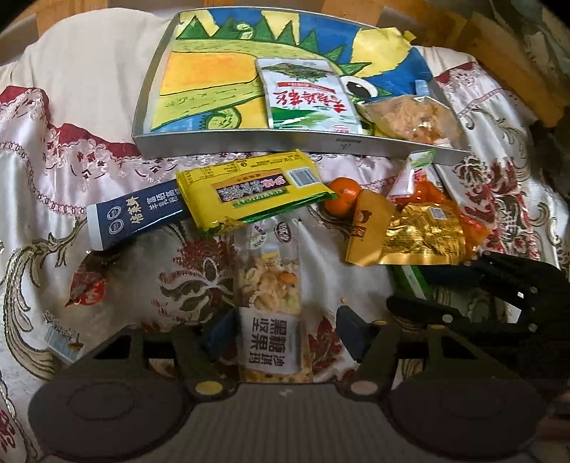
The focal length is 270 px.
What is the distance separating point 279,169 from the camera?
0.613 ft

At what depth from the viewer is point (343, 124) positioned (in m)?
0.24

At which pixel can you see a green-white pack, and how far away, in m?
[306,96], 0.234 m

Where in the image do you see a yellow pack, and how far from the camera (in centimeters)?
[249, 189], 17.0 centimeters

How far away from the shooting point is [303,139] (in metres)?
0.21

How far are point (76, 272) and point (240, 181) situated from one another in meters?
0.13

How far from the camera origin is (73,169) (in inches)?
6.43

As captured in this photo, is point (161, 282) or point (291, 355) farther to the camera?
point (161, 282)

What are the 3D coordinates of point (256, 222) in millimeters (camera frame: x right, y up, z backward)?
(-18, 15, -156)

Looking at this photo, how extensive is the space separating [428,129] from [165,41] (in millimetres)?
319

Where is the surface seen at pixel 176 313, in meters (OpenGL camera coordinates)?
(-0.068, -0.041, -0.150)

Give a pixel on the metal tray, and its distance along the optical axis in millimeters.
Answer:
[249,141], 201 millimeters

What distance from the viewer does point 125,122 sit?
201 mm

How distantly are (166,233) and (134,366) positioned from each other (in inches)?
4.79

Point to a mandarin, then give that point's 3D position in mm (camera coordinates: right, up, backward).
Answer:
(342,196), at (43, 40, -199)

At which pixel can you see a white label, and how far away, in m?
[270, 341], 0.133 m

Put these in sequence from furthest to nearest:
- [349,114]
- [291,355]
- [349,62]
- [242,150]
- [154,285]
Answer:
[349,62] → [349,114] → [242,150] → [154,285] → [291,355]

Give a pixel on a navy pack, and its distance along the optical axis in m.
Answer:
(139, 217), 0.157 m

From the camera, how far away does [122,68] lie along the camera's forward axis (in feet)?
0.65

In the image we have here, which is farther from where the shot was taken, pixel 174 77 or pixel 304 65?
pixel 304 65

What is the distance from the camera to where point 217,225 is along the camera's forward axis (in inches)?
5.97

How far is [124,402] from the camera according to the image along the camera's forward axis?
47 millimetres

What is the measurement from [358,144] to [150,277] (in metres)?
0.20
